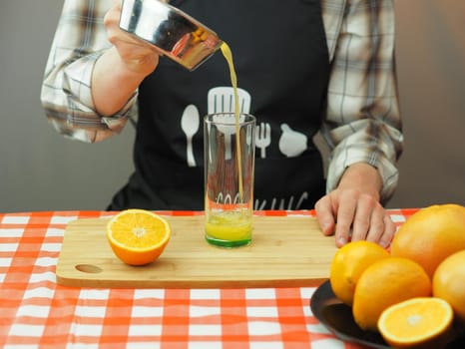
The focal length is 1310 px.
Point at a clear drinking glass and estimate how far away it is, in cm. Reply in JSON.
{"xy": [229, 178], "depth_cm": 157.7}
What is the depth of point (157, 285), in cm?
147.7
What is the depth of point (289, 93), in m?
1.961
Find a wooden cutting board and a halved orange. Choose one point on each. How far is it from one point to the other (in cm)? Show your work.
Wooden cutting board: at (202, 259), depth ≈ 153.9 cm
Halved orange: at (138, 235), depth ≈ 152.0 cm
Gap in the image plane ≈ 7.9 cm
Depth gap = 153.9 - 152.0 = 1.9 cm
Total distance = √(gap in the image plane² + depth gap²) = √(7.9² + 1.9²) = 8.1 cm
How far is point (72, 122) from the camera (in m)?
1.896
